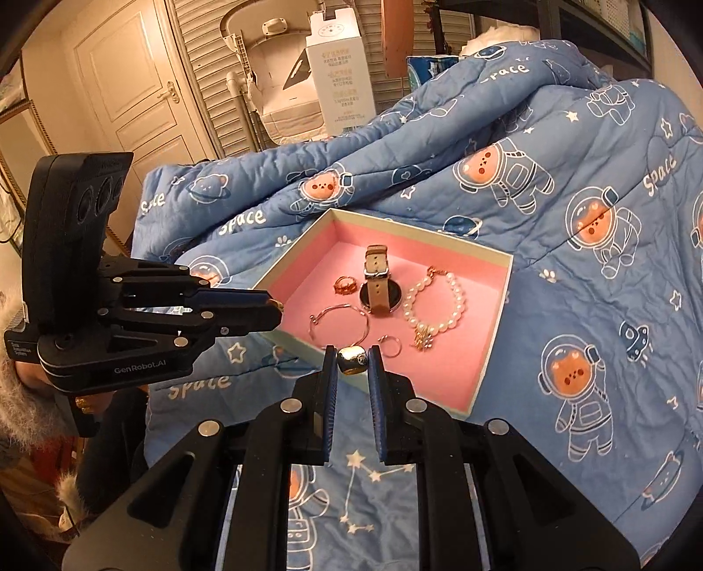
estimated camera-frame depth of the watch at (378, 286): 22.0 cm
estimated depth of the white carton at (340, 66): 41.4 cm
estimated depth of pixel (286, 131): 104.1 cm
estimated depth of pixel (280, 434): 6.6 cm
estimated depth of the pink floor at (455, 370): 20.4 cm
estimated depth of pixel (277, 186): 34.2 cm
